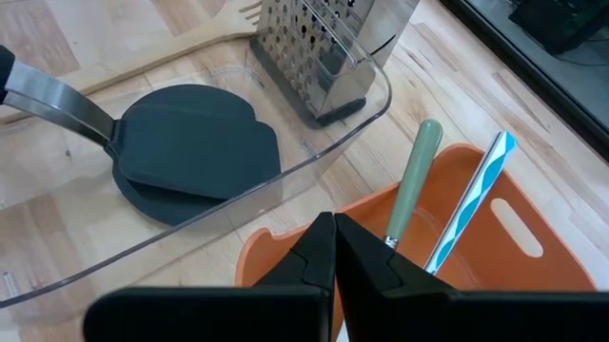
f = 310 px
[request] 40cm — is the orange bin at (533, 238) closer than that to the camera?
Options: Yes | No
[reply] Yes
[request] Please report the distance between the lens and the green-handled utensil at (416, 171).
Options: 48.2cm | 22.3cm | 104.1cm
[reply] 22.3cm
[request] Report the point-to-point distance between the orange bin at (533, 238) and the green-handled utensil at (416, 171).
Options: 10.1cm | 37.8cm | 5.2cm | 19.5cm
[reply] 10.1cm
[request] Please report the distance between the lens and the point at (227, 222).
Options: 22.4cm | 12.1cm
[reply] 22.4cm
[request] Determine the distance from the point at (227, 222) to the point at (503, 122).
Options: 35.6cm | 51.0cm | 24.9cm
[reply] 35.6cm
